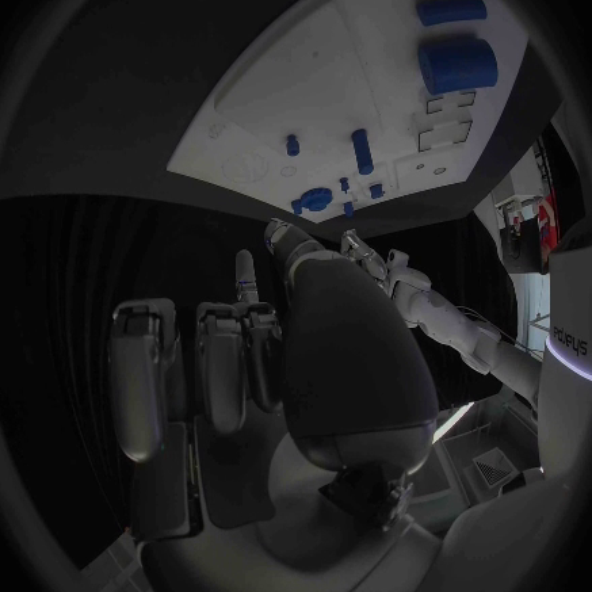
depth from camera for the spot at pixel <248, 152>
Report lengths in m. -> 0.181 m
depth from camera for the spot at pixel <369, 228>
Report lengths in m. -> 0.640 m
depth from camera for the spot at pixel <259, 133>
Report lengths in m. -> 0.141 m
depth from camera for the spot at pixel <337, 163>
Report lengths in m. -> 0.226 m
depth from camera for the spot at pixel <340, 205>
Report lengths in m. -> 0.388 m
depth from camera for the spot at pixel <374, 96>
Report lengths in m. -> 0.122 m
